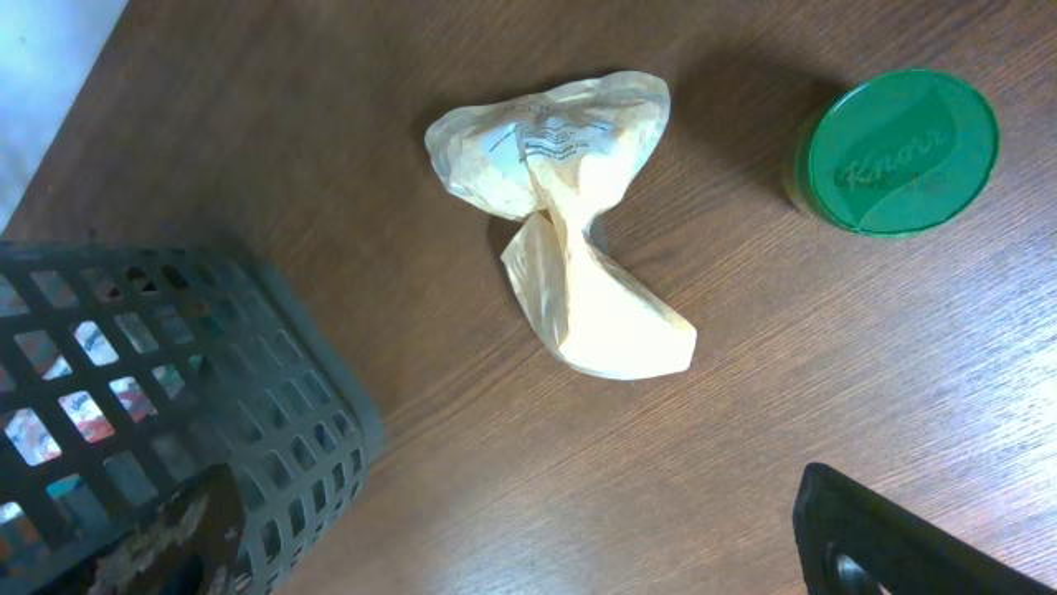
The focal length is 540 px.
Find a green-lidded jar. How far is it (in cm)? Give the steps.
Location: (889, 167)
Opposite edges: (846, 92), (944, 222)
Span in pixels = √((944 - 846)² + (222 - 92)²) = 163 px
Actual span ≈ 6.5 cm
Depth = focal length · actual span / span in pixels = 540 · 6.5 / 163 = 21.5 cm
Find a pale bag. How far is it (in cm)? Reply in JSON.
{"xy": [540, 156], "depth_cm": 27.0}
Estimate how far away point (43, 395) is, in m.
0.24
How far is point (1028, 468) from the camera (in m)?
0.29
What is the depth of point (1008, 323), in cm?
28.3
